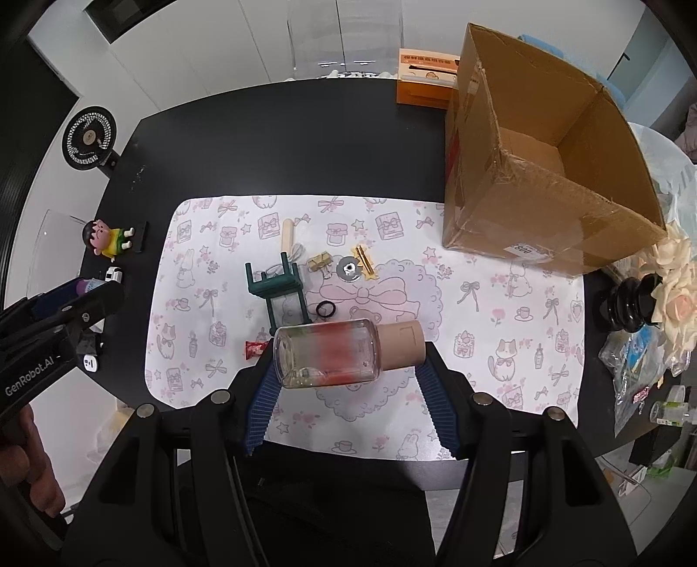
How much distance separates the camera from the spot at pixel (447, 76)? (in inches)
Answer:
15.1 inches.
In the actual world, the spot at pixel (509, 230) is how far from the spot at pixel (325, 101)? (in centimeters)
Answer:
43.9 centimeters.
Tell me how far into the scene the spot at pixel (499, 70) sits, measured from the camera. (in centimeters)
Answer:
28.9 centimeters.
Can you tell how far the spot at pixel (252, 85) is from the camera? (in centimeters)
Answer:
115.8 centimeters.
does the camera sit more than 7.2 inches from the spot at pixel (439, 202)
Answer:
Yes.
